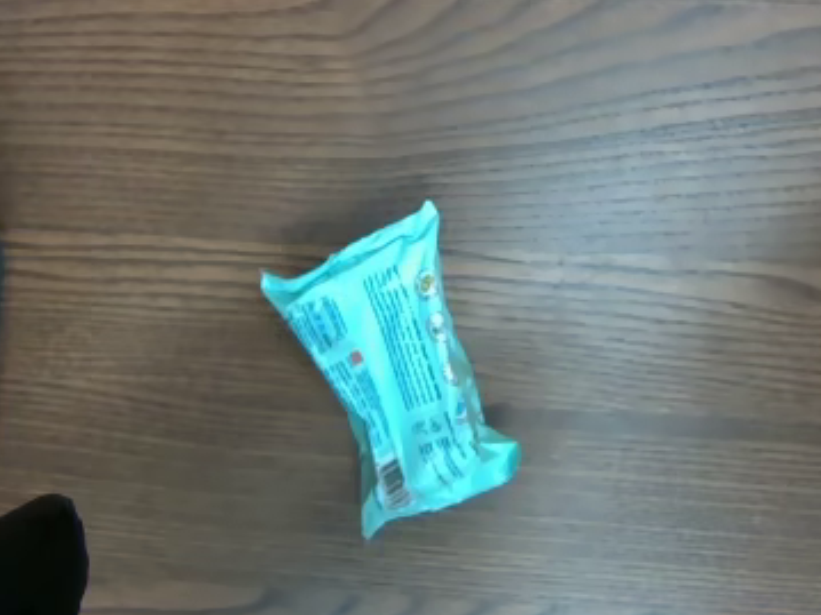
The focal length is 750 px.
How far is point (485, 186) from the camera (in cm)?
34.4
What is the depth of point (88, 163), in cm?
34.7
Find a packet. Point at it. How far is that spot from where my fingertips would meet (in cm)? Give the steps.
Where the fingertips would meet: pixel (454, 539), depth: about 9.5 cm
Packet: pixel (392, 366), depth: about 31.4 cm
Ahead = object depth - fingertip depth = 31.4 - 9.5 = 21.9 cm
Right of the fingertips: about -2.8 cm
Down from the fingertips: about 0.4 cm
Total distance = sqrt(ahead^2 + right^2 + down^2) = sqrt(21.9^2 + (-2.8)^2 + 0.4^2) = 22.1 cm
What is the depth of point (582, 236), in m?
0.344
